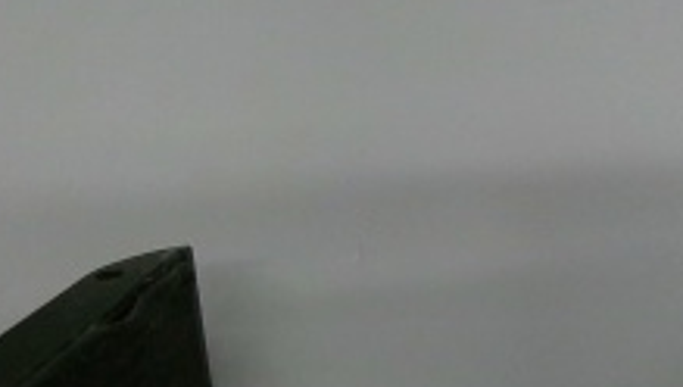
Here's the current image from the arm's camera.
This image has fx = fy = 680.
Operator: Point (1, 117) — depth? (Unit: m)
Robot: approx. 0.148 metres
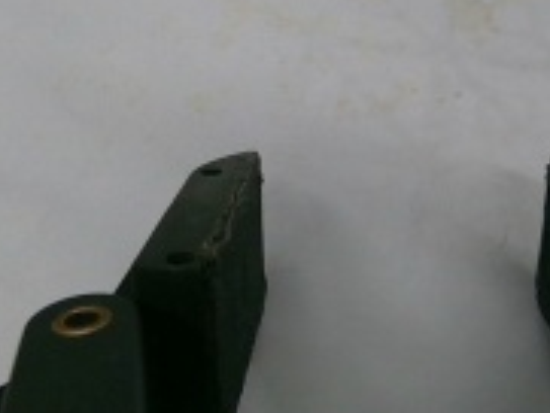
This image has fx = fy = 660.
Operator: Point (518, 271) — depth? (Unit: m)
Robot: approx. 0.108 metres
